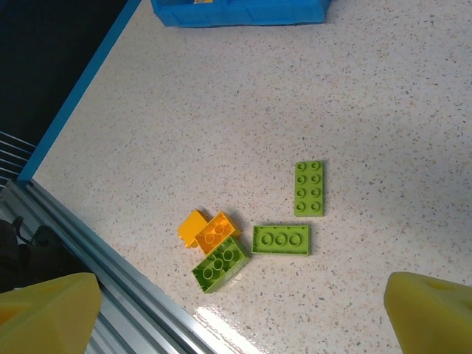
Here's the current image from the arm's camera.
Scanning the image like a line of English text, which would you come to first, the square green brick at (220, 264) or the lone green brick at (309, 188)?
The square green brick
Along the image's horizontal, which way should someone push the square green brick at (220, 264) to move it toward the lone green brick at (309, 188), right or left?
Right
